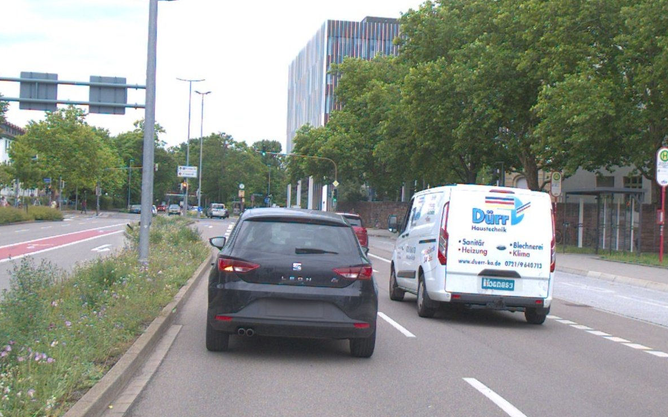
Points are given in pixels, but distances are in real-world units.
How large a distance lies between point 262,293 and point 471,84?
39.6 meters

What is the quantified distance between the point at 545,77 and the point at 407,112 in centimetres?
760

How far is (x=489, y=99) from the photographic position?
4653cm

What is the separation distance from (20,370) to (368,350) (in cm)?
316

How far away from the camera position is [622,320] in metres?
15.2

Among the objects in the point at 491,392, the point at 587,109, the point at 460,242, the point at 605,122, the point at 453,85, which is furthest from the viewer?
the point at 453,85

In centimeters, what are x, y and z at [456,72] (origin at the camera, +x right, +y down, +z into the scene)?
(648, -682, 4833)

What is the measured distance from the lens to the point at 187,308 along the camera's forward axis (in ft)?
42.5

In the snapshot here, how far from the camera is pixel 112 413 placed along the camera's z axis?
6.67 meters

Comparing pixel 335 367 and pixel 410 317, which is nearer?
pixel 335 367

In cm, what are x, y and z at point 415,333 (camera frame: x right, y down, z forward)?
(103, 152, 1162)

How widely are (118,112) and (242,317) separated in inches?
1526

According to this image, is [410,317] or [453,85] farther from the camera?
[453,85]

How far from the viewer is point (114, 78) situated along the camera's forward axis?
45.3 metres

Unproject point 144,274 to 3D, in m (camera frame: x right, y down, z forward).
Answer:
(-3.28, 1.09, 15.86)

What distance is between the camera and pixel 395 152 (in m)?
56.7

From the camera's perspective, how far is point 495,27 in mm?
52095

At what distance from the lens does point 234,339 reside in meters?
8.43

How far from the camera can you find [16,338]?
7.22 metres

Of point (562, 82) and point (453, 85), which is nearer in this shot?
point (562, 82)

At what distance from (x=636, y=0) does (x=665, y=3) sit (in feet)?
17.2

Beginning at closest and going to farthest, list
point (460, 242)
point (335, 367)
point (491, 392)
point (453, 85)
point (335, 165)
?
point (491, 392) → point (335, 367) → point (460, 242) → point (453, 85) → point (335, 165)

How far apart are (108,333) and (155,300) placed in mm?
3644
